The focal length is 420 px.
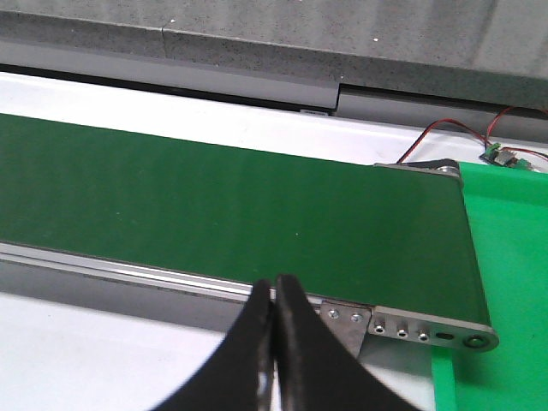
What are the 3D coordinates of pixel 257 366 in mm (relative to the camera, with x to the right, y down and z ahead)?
(-2, 29, 73)

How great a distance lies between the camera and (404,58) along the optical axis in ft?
1.604

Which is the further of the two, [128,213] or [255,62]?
[255,62]

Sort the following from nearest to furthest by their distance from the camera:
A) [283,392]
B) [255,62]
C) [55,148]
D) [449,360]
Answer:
[283,392] → [449,360] → [55,148] → [255,62]

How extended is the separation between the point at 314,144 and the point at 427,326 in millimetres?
288

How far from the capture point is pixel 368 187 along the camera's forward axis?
14.36 inches

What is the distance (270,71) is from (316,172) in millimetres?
202

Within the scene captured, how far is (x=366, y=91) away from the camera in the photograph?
0.552m

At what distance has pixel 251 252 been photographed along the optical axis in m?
0.311

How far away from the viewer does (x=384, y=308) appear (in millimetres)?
279

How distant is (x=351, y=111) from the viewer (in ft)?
1.860

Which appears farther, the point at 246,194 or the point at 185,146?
the point at 185,146

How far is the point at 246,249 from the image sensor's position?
1.025 feet

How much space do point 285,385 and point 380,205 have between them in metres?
0.286

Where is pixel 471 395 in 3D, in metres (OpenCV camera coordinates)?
(0.143, 0.143, 0.305)

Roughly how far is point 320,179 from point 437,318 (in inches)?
5.87

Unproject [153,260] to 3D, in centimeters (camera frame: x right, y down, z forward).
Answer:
(-8.4, 4.7, 30.2)

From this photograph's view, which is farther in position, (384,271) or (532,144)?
(532,144)

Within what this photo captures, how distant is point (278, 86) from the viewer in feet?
1.838

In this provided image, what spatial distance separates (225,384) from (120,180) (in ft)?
1.053

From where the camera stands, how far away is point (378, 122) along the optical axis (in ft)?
1.862

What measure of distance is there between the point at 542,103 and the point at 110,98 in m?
0.536

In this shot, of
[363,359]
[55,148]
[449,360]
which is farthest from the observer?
[55,148]
